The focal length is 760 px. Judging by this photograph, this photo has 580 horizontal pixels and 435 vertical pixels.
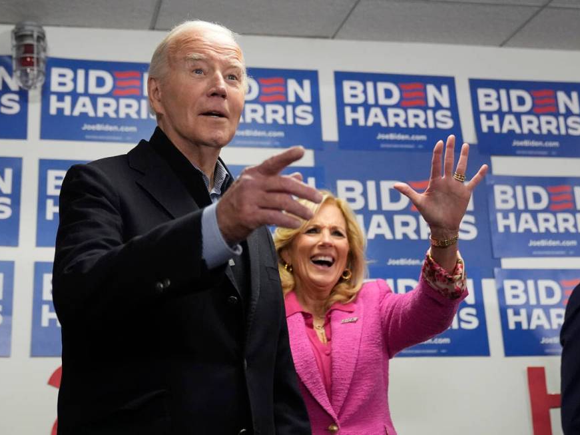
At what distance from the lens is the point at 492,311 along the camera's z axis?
3640 mm

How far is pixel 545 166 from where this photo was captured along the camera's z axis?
3.91 metres

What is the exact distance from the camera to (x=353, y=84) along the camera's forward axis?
385cm

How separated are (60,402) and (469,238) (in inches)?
110

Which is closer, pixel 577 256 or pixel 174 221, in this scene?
pixel 174 221

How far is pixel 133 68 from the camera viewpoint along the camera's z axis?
3637mm

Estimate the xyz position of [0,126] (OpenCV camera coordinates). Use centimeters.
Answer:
(-131, -41, 342)

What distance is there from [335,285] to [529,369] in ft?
4.51

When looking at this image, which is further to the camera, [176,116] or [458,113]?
[458,113]

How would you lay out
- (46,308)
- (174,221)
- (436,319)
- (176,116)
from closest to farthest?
(174,221) < (176,116) < (436,319) < (46,308)

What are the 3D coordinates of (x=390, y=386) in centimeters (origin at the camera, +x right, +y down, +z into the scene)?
(46, 77, 347)

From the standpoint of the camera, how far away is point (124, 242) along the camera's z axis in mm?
1252

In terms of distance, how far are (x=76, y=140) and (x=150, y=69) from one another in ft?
6.29

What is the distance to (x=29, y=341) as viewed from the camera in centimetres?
319

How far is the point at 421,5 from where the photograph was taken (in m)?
3.67

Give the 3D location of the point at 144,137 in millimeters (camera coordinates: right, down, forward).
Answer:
(-680, -373, 3534)

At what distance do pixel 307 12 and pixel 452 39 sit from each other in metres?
0.85

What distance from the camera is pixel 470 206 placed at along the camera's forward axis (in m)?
3.76

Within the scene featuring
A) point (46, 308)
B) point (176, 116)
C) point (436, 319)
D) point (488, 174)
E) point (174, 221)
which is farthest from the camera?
point (488, 174)

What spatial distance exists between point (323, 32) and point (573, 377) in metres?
2.29

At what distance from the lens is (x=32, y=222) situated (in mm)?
3322

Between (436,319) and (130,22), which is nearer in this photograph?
(436,319)

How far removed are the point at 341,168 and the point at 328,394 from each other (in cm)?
151
